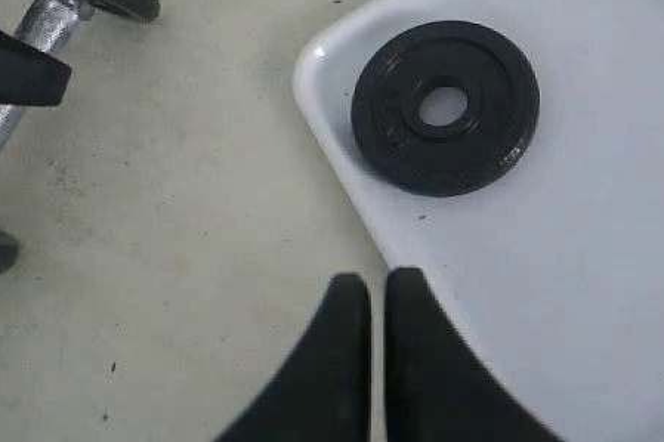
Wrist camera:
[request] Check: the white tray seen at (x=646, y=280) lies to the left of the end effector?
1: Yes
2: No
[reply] 2
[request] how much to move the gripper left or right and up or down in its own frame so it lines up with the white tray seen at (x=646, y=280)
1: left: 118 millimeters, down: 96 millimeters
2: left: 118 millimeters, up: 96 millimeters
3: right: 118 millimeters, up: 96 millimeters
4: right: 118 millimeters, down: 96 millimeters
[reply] 4
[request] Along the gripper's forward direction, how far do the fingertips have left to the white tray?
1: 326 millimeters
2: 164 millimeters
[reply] 2
